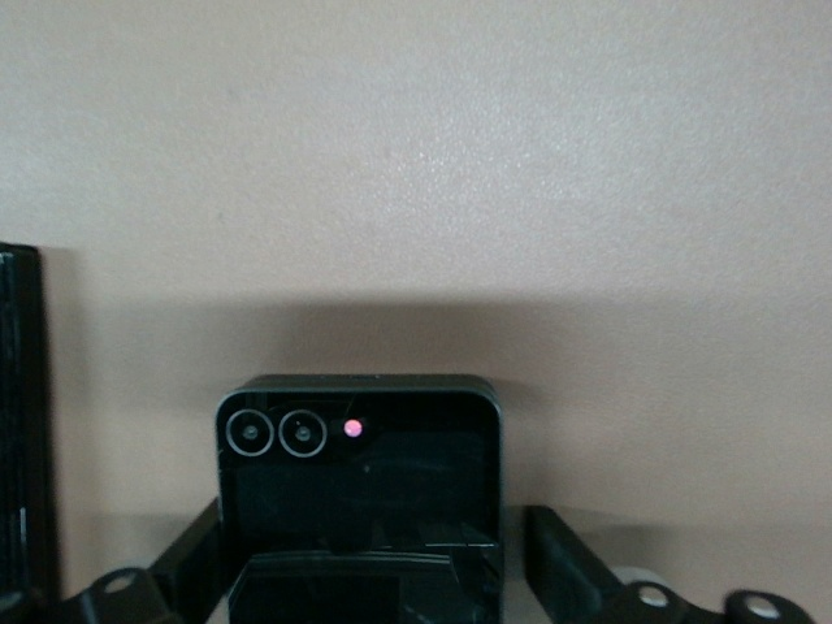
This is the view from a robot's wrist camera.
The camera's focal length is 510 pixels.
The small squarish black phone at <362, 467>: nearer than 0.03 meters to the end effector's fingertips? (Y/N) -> N
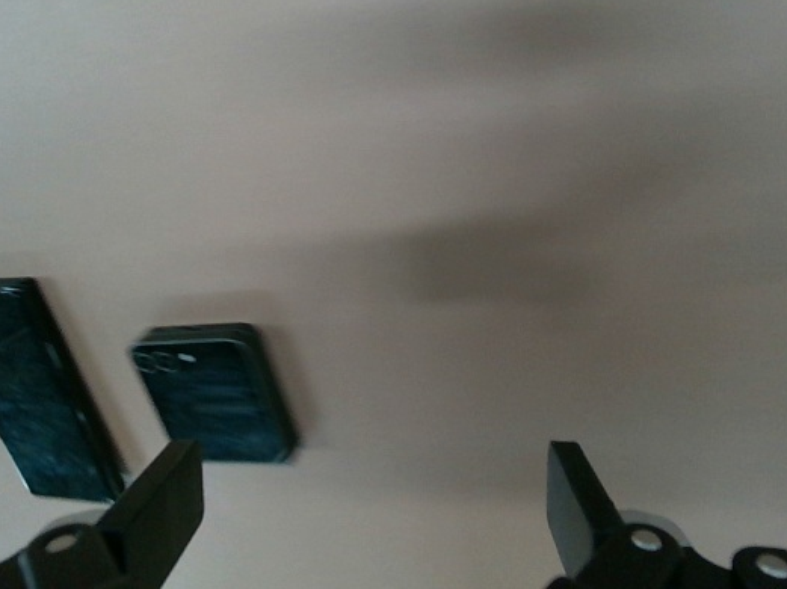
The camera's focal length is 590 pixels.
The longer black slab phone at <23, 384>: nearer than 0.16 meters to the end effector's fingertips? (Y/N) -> N
